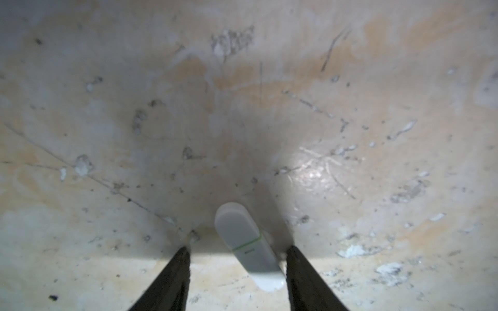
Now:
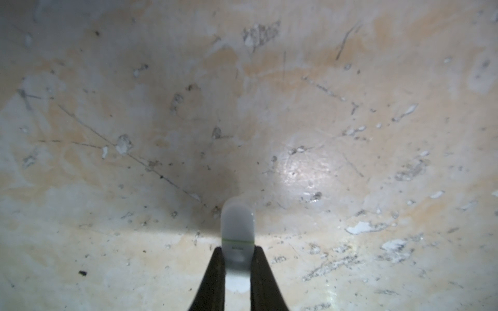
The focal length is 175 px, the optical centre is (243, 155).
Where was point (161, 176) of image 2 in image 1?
[129, 199]
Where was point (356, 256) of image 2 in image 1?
[349, 279]
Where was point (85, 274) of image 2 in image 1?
[56, 298]
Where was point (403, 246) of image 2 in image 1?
[400, 270]
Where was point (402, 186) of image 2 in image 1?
[398, 208]
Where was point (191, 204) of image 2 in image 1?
[164, 228]
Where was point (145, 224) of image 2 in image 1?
[116, 248]
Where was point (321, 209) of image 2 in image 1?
[308, 232]
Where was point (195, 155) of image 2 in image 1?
[165, 177]
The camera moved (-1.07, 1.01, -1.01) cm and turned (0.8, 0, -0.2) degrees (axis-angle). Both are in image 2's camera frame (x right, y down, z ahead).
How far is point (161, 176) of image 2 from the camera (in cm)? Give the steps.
Match in image 1: (129, 199)
Lens distortion: small
Corrected for the turn = (129, 199) rotated by (-0.8, 0, 0.2) degrees = (128, 201)
Disparity in x = 128 - 161 = -33 px
Pixels from centre = 128 - 243 = -115 px
Depth = (focal length * move right - pixels from centre * move ahead) / disparity = (175 * (-1.07) - (-115) * (-1.01)) / (-33) = (-187.25 - 116.15) / (-33) = -303.4 / (-33) = 9.2 cm
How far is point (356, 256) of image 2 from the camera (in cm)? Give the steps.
Match in image 1: (349, 279)
Lens distortion: small, but non-square pixels can throw off triangulation
Estimated depth ≈ 11.3 cm
